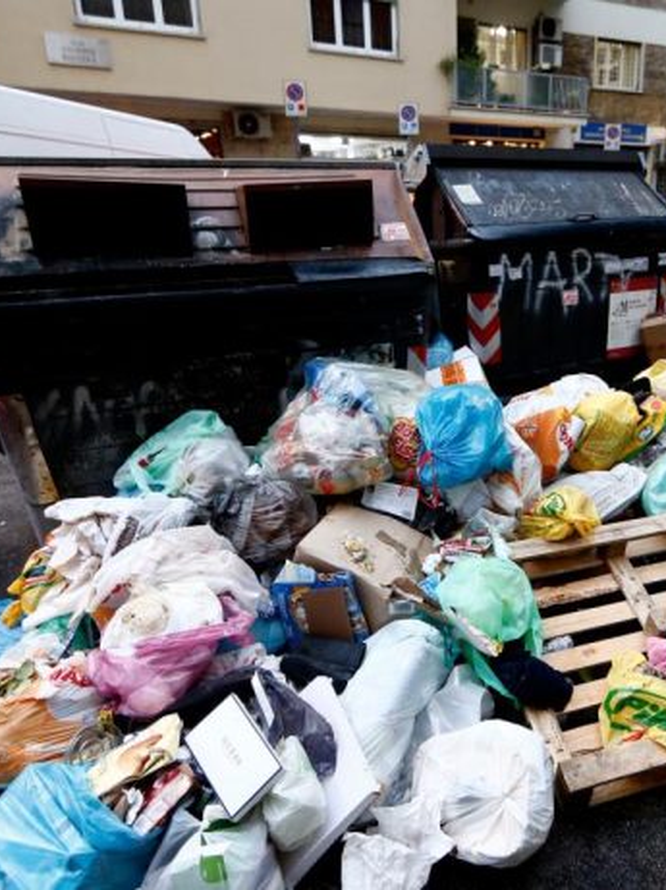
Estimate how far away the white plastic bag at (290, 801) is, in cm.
132.8
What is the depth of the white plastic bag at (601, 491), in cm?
275.2
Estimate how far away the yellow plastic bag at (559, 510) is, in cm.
241.8
